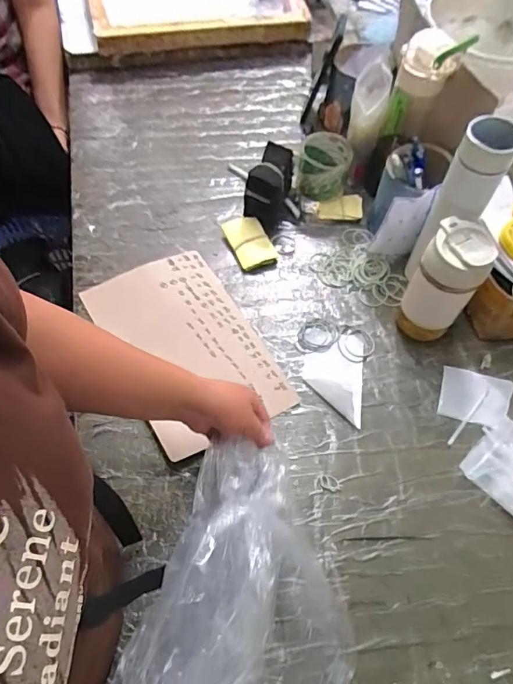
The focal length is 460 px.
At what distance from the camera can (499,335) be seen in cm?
69.9

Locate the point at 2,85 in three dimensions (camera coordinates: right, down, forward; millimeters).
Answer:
(-453, -429, 936)

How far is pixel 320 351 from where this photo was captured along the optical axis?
0.70 meters

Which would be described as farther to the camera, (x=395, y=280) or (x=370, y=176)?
(x=370, y=176)

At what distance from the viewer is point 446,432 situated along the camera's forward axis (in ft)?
2.07

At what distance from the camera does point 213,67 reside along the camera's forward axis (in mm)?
1056

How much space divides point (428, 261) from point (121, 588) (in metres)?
0.53

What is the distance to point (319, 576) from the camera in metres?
0.50

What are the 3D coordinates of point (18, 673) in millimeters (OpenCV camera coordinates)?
(-123, 169, 199)

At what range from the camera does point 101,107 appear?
0.97 meters

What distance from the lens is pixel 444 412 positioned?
647 millimetres

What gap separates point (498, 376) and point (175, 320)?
0.48m

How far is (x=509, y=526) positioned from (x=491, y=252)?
1.099ft

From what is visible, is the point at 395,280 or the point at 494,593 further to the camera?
the point at 395,280

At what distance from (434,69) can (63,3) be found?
33.14 inches

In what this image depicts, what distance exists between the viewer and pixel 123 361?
1.531 ft

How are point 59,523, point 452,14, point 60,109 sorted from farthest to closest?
point 60,109 > point 452,14 > point 59,523

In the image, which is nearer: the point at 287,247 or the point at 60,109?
the point at 287,247

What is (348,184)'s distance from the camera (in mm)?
882

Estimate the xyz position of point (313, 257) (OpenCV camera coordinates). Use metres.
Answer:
(0.089, -0.119, 0.797)

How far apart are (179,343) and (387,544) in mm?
402

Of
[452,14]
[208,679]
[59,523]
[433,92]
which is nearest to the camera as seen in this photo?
[59,523]

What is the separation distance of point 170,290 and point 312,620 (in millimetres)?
508
